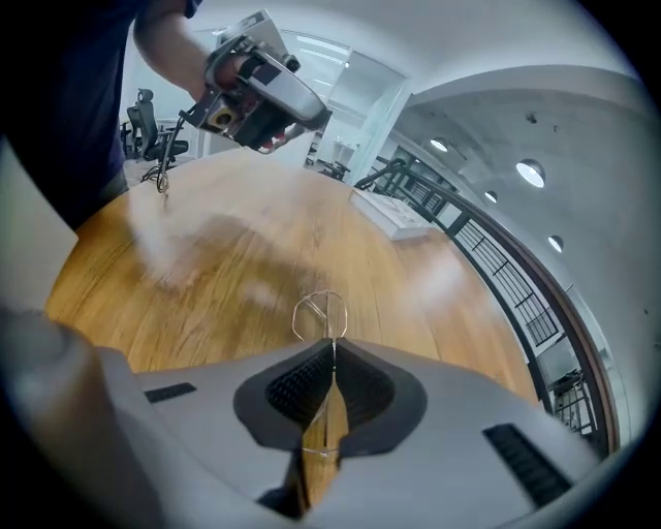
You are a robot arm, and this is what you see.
Distance to pixel column 403, row 135 exceeds distance to pixel column 272, row 340 by how much in centimeters? Answer in JSON.
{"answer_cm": 362.3}
Is pixel column 467, row 178 or is pixel column 323, row 178 the farther one from the camera? Answer in JSON.
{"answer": "pixel column 467, row 178"}
How far is pixel column 272, row 340 from pixel column 323, row 178 in centimeters? Answer in JSON.
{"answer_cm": 52.2}
Distance of pixel column 470, row 207 from the lens in centimeters? Answer in JSON.
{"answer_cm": 71.5}
Is the camera more than 100 cm away from pixel column 336, row 191? Answer in JSON.
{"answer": false}
